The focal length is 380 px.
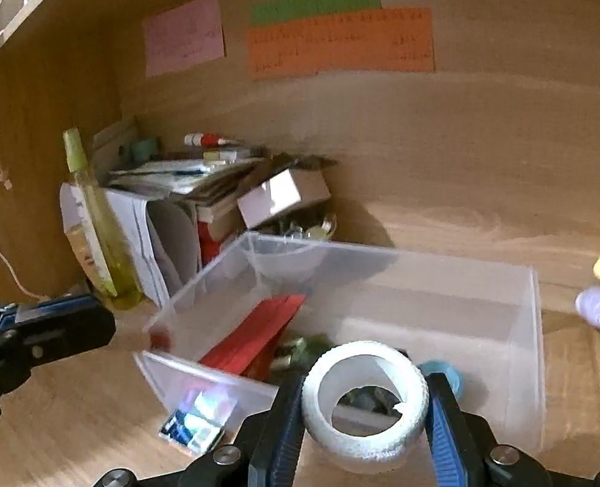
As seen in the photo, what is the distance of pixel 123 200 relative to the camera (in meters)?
0.356

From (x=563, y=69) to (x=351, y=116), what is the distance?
0.214 metres

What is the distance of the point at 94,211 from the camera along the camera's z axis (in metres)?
0.369

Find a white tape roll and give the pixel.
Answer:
(366, 436)

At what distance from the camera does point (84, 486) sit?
0.692 feet

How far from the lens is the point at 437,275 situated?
11.06 inches

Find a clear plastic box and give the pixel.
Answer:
[521, 314]

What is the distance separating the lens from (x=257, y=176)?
1.209ft

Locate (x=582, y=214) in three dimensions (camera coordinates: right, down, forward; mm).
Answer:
(268, -37, 287)

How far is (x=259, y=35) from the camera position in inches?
14.79

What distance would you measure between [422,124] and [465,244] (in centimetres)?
13.4

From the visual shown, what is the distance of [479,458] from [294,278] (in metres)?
0.295

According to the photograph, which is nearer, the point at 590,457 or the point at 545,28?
the point at 590,457

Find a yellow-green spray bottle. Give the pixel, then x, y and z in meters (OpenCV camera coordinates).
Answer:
(98, 229), at (-0.225, -0.022, 0.376)

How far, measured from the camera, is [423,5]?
282mm

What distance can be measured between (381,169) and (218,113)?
0.217 m

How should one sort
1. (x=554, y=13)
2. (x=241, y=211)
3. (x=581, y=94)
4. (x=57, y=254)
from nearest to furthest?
(x=554, y=13)
(x=581, y=94)
(x=241, y=211)
(x=57, y=254)

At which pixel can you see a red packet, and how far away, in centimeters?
(253,338), 28.6 centimeters

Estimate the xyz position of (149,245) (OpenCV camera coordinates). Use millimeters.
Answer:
(-149, -1, 352)

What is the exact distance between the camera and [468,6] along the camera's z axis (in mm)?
262

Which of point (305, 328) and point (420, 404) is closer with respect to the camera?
point (420, 404)
